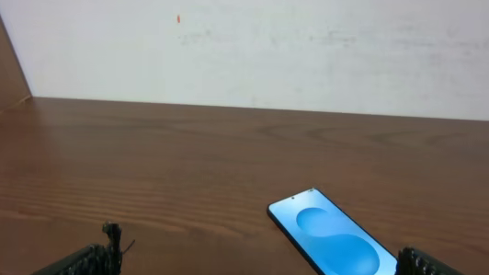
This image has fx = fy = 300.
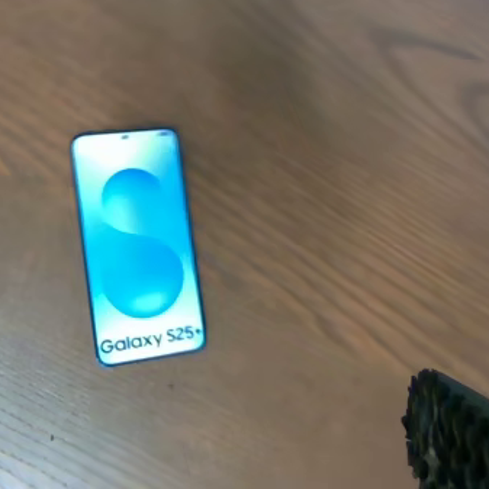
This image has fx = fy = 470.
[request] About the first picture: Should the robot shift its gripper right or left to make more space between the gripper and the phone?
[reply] left
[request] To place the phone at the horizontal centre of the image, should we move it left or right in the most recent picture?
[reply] right
